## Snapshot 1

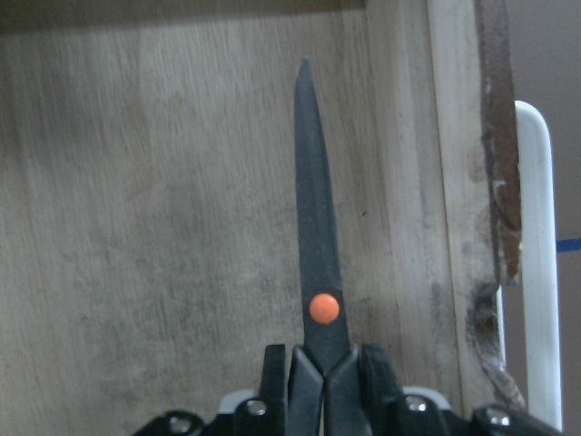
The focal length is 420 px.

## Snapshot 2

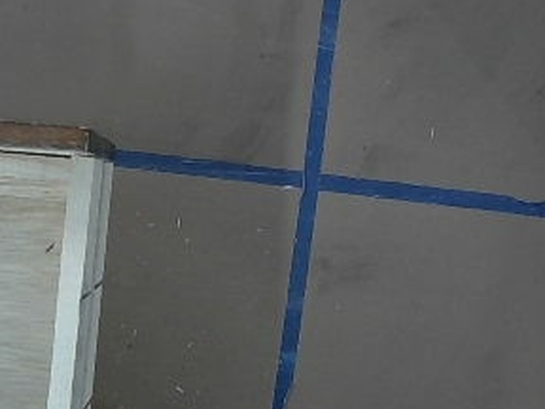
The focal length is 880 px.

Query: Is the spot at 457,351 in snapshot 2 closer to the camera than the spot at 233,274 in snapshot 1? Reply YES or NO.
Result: NO.
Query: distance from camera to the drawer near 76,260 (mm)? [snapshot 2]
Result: 342
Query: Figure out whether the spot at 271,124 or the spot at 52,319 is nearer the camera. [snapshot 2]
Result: spot at 52,319
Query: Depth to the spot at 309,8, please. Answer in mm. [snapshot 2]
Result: 497
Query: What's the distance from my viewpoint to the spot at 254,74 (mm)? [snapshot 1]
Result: 183
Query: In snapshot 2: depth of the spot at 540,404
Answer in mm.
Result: 526
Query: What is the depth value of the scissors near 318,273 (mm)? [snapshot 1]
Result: 143
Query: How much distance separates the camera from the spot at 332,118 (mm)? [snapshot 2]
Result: 503
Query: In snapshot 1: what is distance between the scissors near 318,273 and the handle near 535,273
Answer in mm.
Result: 98
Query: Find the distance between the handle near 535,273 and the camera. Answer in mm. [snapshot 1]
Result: 176
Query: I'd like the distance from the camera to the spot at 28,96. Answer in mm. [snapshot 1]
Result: 172
